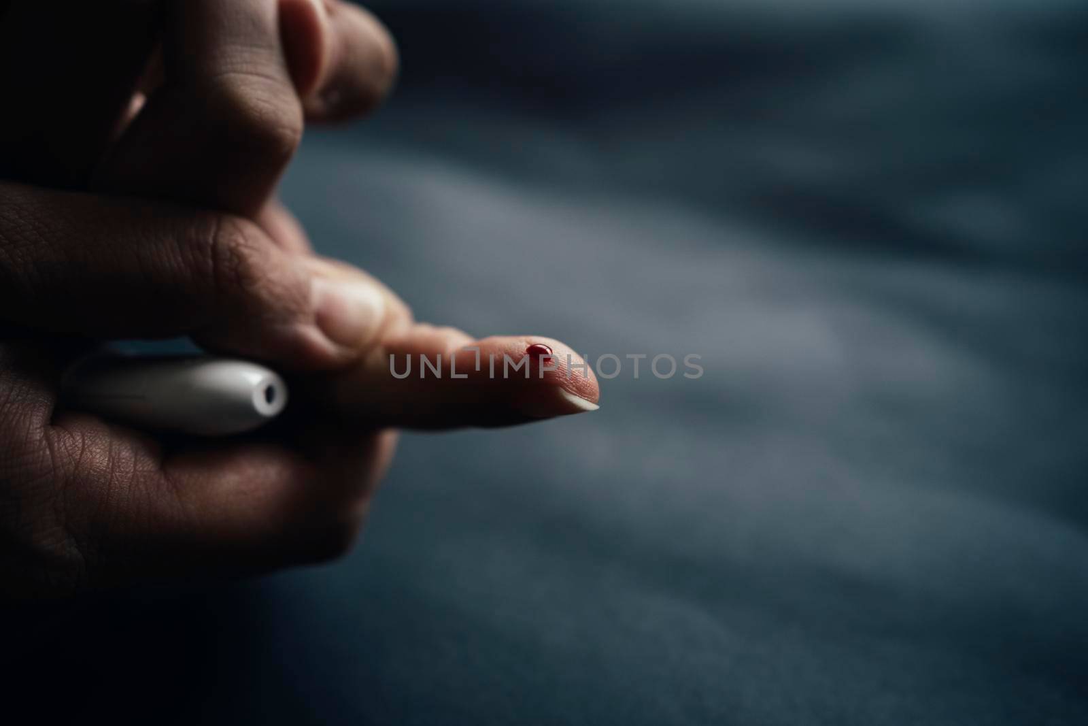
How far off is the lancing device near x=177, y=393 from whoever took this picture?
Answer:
184 mm
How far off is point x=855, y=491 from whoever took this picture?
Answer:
237 mm
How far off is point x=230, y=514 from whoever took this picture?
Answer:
184 mm
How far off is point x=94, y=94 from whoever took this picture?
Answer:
178 mm
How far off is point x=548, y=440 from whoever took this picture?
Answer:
257 mm
